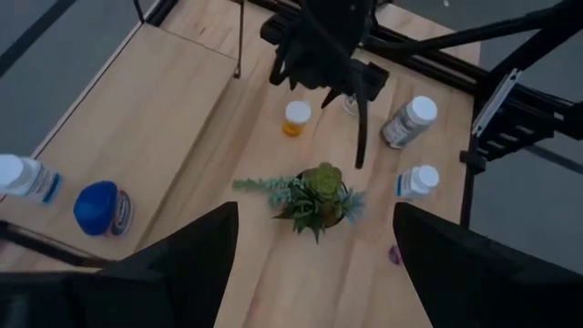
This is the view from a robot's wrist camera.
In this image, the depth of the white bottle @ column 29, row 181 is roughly 37 centimeters.
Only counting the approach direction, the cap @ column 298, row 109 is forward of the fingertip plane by 44 centimeters.
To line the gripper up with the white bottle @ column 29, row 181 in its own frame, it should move 34 centimeters left and 9 centimeters down.
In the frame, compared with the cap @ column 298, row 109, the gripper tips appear lower.
